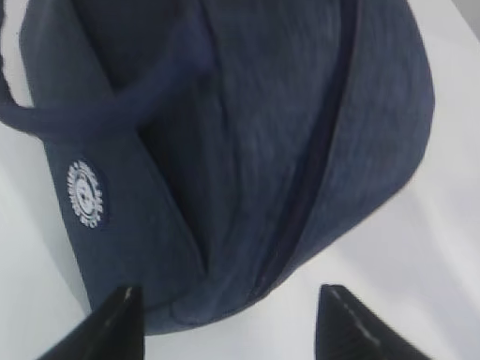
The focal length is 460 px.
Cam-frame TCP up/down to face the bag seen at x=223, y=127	up
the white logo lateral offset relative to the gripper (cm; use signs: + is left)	8
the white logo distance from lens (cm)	25
